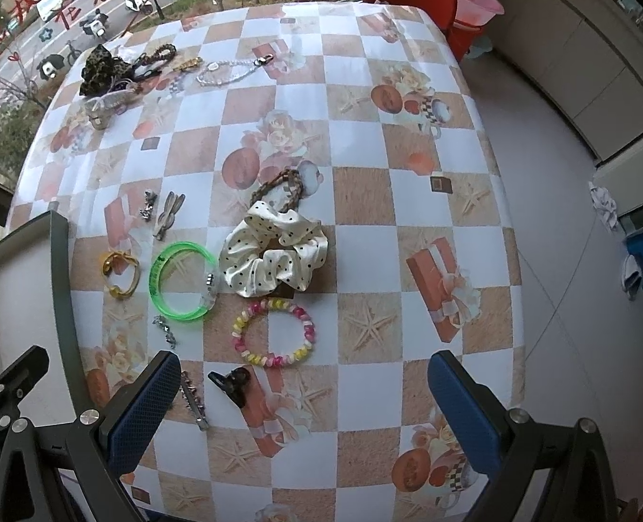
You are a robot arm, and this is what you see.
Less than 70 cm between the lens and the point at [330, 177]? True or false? true
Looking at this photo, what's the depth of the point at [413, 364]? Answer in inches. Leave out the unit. 10.2
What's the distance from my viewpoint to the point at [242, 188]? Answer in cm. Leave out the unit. 29.2
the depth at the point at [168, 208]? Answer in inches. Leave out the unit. 11.2
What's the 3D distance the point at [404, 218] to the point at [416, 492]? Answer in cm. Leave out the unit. 29.4
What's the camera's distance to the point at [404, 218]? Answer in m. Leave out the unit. 0.292
